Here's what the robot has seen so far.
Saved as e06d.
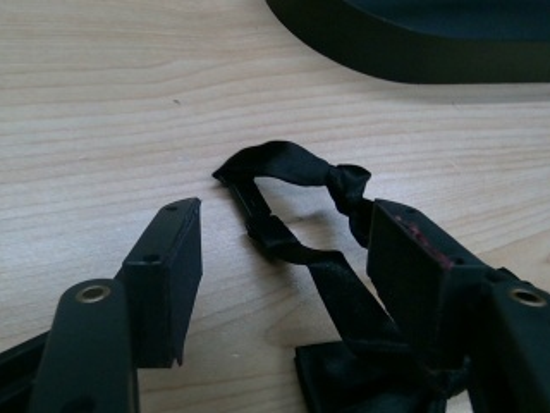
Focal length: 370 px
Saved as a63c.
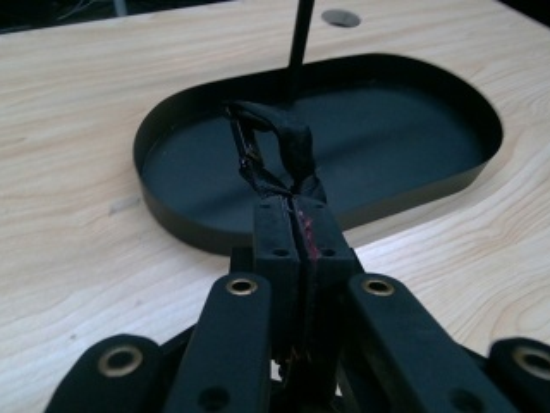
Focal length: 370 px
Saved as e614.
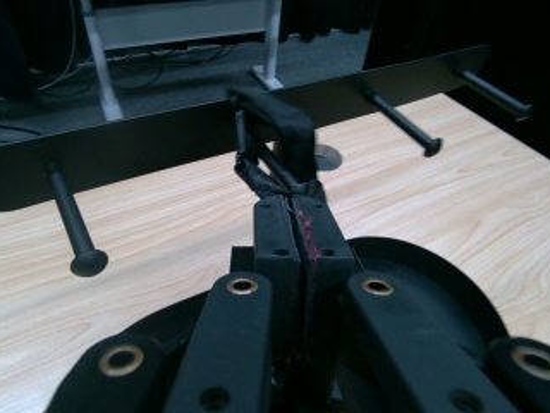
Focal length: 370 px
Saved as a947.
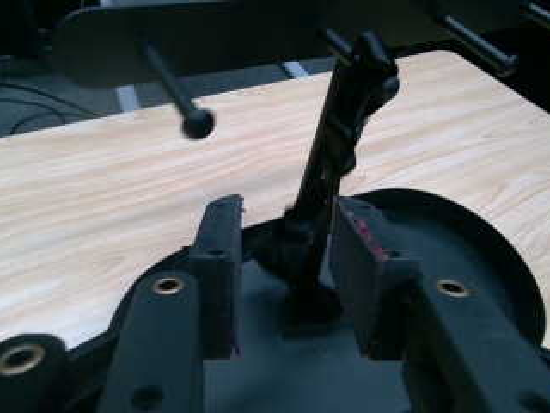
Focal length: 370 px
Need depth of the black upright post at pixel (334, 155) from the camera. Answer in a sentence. Measured from the camera, the black upright post at pixel (334, 155) is 14.1cm away.
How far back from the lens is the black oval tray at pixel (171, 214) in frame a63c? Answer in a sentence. The distance from the camera to the black oval tray at pixel (171, 214) in frame a63c comes out to 22.5cm.
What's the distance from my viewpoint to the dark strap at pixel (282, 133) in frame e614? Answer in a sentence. Judging by eye, the dark strap at pixel (282, 133) in frame e614 is 11.2cm from the camera.
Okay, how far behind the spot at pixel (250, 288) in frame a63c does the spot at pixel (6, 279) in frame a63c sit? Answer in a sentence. The offset in depth of the spot at pixel (6, 279) in frame a63c relative to the spot at pixel (250, 288) in frame a63c is 14.2cm.
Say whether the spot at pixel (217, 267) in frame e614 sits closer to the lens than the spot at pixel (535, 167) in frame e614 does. yes
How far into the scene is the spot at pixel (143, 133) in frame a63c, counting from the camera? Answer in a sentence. The spot at pixel (143, 133) in frame a63c is at a depth of 26.9cm.
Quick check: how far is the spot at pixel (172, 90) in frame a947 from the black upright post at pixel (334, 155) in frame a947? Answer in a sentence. From the spot at pixel (172, 90) in frame a947 to the black upright post at pixel (334, 155) in frame a947 it is 6.7cm.
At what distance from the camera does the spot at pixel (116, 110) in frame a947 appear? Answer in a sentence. The z-distance from the camera to the spot at pixel (116, 110) in frame a947 is 133.7cm.
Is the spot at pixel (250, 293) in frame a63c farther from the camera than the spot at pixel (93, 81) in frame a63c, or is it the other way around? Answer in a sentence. Between the spot at pixel (250, 293) in frame a63c and the spot at pixel (93, 81) in frame a63c, the greater distance from the camera belongs to the spot at pixel (93, 81) in frame a63c.
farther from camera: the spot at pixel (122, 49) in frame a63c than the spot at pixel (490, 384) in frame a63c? yes
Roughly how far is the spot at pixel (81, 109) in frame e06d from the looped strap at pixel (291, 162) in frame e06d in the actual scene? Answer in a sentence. In the real scene, the spot at pixel (81, 109) in frame e06d and the looped strap at pixel (291, 162) in frame e06d are separated by 9.0cm, point to point.
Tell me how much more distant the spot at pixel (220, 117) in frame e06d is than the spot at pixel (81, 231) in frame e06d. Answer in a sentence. From the camera, the spot at pixel (220, 117) in frame e06d is more distant than the spot at pixel (81, 231) in frame e06d by 3.8cm.
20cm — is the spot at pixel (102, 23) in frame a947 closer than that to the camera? yes
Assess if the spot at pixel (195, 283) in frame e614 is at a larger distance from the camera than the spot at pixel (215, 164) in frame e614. no
